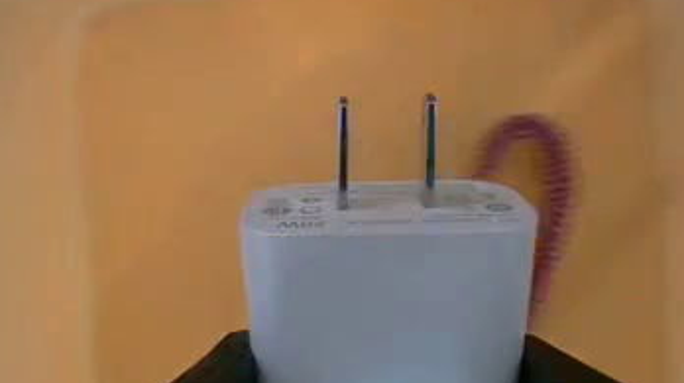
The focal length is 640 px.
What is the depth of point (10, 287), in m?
0.186
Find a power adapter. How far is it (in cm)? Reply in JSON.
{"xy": [384, 262], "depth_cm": 8.3}
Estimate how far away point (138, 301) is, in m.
0.184
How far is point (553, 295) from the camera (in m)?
0.175
